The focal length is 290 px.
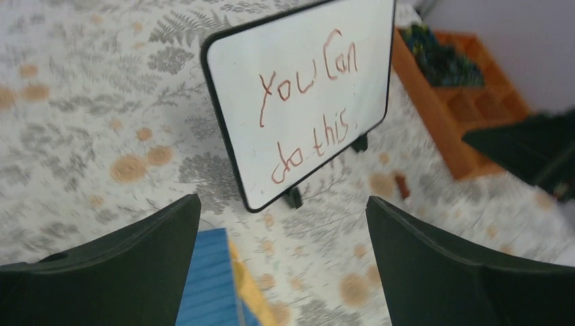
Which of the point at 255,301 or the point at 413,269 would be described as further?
the point at 255,301

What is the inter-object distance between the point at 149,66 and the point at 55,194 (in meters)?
0.225

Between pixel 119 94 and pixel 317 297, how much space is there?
15.10 inches

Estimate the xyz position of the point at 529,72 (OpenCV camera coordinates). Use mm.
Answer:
(523, -203, 625)

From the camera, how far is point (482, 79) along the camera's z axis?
60.5 cm

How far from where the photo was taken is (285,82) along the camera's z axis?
31.4 cm

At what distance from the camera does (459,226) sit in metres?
0.479

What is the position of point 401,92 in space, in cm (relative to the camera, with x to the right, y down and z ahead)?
(23.1, -15.1, 59.6)

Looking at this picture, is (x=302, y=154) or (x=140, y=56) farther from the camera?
(x=140, y=56)

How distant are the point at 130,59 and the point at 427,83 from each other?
51.7cm

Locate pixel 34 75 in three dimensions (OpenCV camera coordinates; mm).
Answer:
(-338, -120, 382)

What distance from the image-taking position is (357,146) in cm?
47.3

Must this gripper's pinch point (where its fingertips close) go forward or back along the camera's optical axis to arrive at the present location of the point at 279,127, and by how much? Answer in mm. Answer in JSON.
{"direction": "forward", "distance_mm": 185}

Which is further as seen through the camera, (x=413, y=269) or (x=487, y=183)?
(x=487, y=183)

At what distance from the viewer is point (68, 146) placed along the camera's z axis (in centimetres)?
35.4

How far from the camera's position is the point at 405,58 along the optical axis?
23.30 inches

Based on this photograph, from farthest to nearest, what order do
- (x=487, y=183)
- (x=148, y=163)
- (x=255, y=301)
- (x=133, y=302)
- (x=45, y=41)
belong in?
(x=487, y=183) → (x=45, y=41) → (x=148, y=163) → (x=255, y=301) → (x=133, y=302)

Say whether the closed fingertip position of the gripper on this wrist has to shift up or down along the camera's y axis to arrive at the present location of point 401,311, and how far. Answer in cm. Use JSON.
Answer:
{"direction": "down", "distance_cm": 3.5}

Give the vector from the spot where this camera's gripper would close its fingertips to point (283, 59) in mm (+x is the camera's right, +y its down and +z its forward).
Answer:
(-3, -129, 152)

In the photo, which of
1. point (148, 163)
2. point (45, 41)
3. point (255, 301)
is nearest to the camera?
point (255, 301)

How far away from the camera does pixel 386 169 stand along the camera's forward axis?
1.603ft

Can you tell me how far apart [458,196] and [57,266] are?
567 mm

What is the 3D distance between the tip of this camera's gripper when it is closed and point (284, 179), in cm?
22.6

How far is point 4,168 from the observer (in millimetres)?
323

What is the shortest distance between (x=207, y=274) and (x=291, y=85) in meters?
0.224

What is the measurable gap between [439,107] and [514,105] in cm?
24.9

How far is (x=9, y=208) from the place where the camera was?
1.007ft
